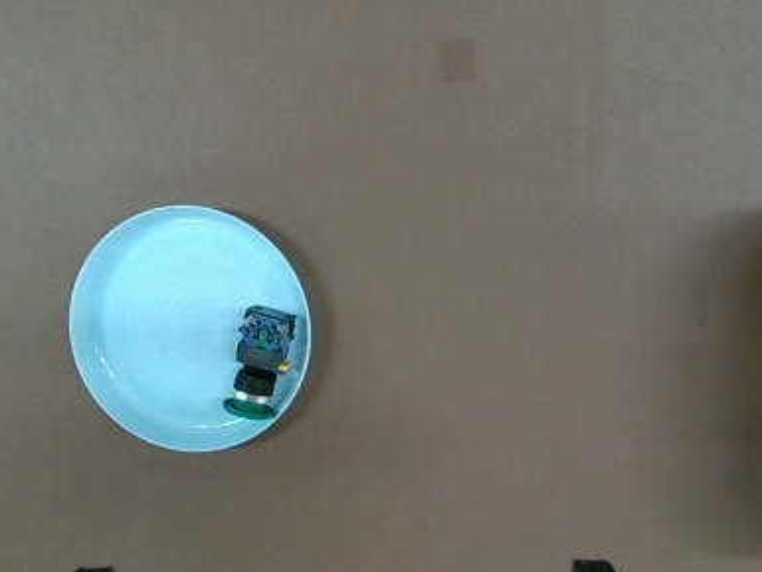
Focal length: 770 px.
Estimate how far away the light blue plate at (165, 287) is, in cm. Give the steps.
Real span ≈ 18.2 cm
Opposite edges: (190, 206), (190, 450)
Apparent span = 450 − 206 = 244 px
Depth = focal length × real span / apparent span = 770 × 18.2 / 244 = 57.4 cm
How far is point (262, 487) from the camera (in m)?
0.590
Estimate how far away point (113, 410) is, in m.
0.580
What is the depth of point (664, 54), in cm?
52.2
